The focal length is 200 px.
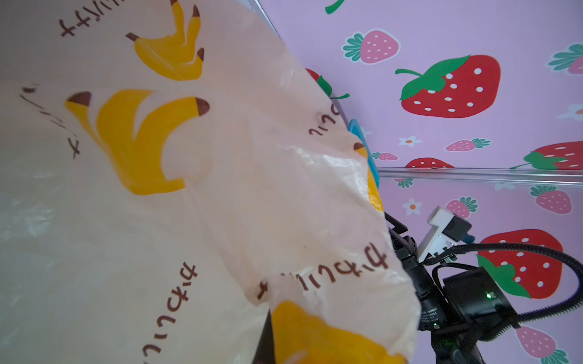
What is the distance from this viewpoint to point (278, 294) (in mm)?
85

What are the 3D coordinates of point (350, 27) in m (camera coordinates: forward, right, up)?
(0.357, 0.118, 0.269)

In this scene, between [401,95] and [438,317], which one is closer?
[438,317]

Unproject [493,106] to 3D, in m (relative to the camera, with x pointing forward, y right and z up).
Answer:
(0.441, 0.457, 0.173)

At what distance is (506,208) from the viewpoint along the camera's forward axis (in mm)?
633

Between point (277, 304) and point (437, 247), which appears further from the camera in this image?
point (437, 247)

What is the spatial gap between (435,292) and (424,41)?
39.2cm

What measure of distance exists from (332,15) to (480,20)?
0.722 feet

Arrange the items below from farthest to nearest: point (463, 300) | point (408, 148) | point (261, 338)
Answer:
point (408, 148) → point (463, 300) → point (261, 338)

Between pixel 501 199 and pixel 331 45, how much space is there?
712 mm

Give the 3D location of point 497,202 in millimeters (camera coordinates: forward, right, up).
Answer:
(648, 685, -33)

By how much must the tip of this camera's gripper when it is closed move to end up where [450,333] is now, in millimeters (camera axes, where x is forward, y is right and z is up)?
(210, 253, -149)

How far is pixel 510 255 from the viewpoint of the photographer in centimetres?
59.9

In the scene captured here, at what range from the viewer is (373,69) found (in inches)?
16.75

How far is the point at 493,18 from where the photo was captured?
30.0cm

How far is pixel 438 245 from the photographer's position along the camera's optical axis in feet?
1.023

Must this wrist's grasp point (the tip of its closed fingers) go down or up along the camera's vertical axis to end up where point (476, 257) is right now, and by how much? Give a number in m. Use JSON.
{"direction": "down", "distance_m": 0.145}

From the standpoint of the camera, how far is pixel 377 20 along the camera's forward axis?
33.8cm

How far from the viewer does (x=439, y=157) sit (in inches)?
26.68

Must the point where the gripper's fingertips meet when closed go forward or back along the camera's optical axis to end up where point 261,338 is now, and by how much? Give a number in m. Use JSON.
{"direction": "back", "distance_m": 0.027}

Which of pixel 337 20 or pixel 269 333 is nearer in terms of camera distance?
pixel 269 333

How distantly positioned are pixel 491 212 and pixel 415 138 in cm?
34.3

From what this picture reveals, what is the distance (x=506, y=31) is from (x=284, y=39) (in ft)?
1.158

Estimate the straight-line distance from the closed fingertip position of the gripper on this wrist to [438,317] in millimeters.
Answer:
353

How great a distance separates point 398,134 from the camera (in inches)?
24.04

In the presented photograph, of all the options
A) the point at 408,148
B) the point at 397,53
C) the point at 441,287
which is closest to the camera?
the point at 441,287

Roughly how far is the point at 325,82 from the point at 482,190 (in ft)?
2.104
